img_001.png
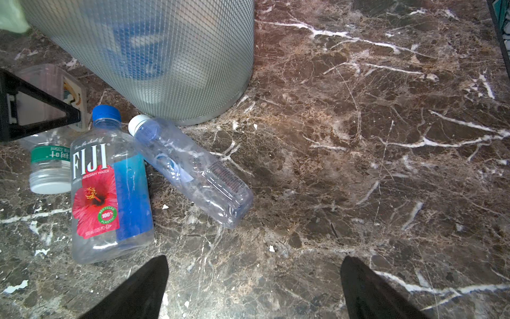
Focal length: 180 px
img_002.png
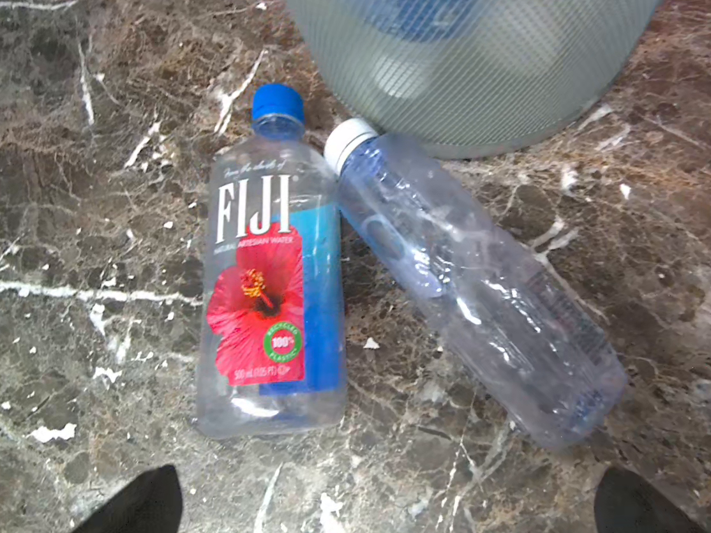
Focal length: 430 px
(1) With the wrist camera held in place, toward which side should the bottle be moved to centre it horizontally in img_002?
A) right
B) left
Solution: B
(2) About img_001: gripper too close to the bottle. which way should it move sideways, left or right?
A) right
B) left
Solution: A
